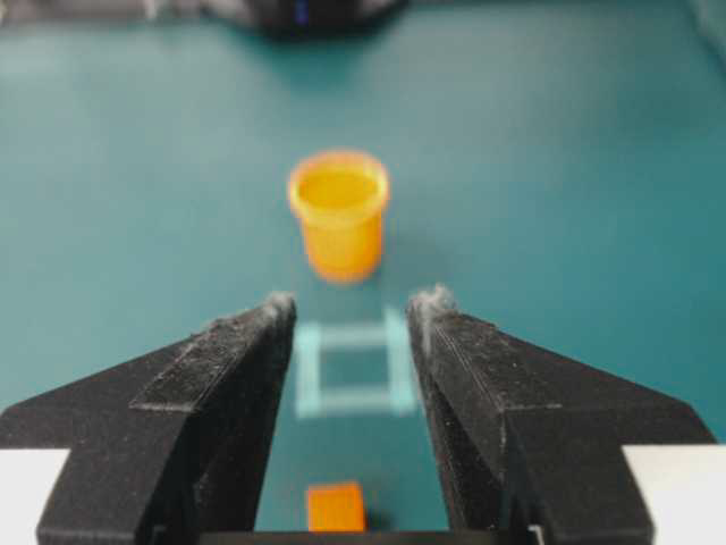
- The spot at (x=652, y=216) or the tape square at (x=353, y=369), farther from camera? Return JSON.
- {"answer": "spot at (x=652, y=216)"}
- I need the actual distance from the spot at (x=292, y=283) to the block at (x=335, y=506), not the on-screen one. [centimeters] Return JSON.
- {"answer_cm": 18.5}
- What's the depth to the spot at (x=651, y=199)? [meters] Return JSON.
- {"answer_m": 0.535}
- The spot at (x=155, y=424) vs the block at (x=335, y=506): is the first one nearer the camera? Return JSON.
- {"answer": true}
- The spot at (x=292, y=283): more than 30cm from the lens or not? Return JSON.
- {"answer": true}
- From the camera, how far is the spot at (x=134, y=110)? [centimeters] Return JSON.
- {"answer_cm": 64.6}
